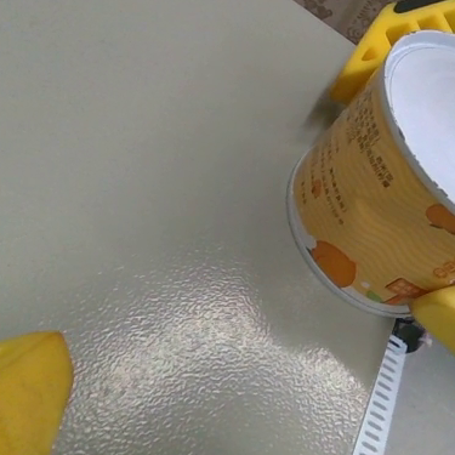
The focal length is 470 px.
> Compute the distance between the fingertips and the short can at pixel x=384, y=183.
4.9 centimetres
